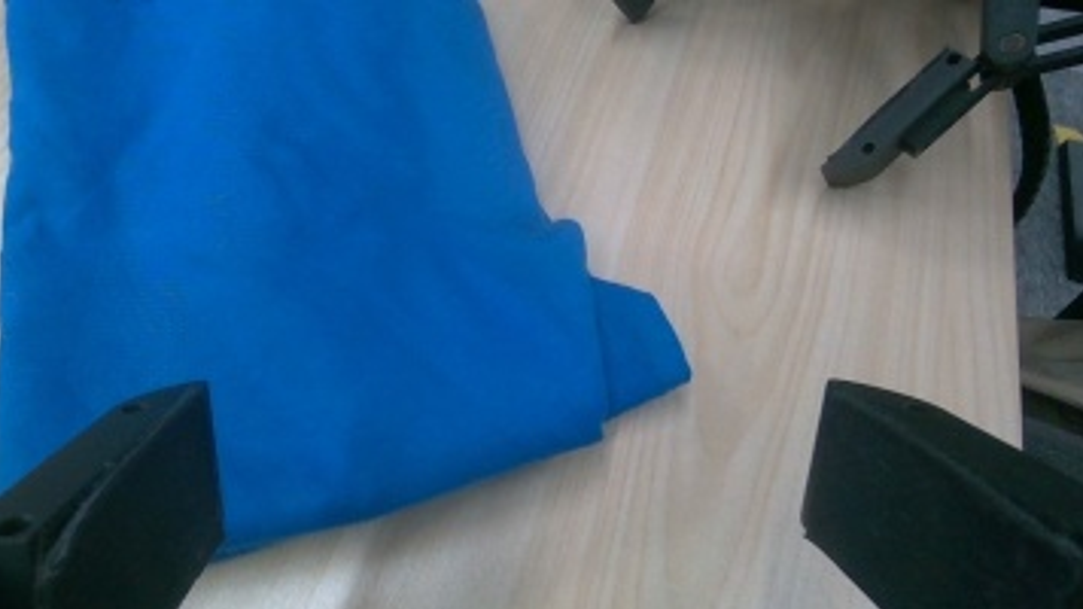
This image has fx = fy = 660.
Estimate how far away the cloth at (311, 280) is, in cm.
17.1
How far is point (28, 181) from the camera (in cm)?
18.6
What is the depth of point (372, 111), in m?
0.191
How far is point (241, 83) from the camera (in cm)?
19.0
